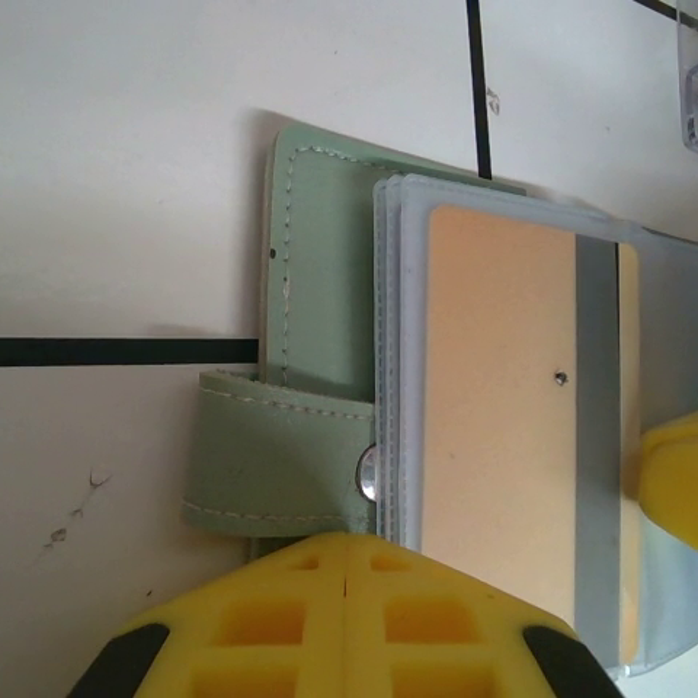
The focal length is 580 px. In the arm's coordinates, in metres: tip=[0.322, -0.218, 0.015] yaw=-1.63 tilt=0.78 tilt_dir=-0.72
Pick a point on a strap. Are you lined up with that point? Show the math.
Strap: at (275, 452)
Going straight down, the gripper lands at: (326, 554)
Gap right in the picture ≈ -0.015 m
Gap up in the picture ≈ 0.018 m
Picture right, in the arm's axes = (cos(yaw), sin(yaw)) = (cos(-1.63), sin(-1.63)) = (-0.059, -0.998)
Picture up, in the arm's axes = (-sin(yaw), cos(yaw)) = (0.998, -0.059)
Move = gap right * picture right + gap up * picture up = -0.015 * (-0.059, -0.998) + 0.018 * (0.998, -0.059) = (0.019, 0.014) m
Goal = tip + move = (0.322, -0.218) + (0.019, 0.014) = (0.341, -0.204) m
Distance to move = sqrt(0.019^2 + 0.014^2) = 0.024 m
Lined up (within 0.02 m)? 0.024 >= 0.02, so no
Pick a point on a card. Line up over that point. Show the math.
Card: at (499, 407)
Going straight down, the gripper lands at: (326, 554)
Gap right in the picture ≈ 0.027 m
Gap up in the picture ≈ 0.025 m
Picture right, in the arm's axes = (cos(yaw), sin(yaw)) = (cos(-1.63), sin(-1.63)) = (-0.059, -0.998)
Picture up, in the arm's axes = (-sin(yaw), cos(yaw)) = (0.998, -0.059)
Move = gap right * picture right + gap up * picture up = 0.027 * (-0.059, -0.998) + 0.025 * (0.998, -0.059) = (0.023, -0.028) m
Goal = tip + move = (0.322, -0.218) + (0.023, -0.028) = (0.345, -0.246) m
Distance to move = sqrt(0.023^2 + (-0.028)^2) = 0.036 m
Lined up before the move (within 0.02 m)? 0.036 >= 0.02, so no
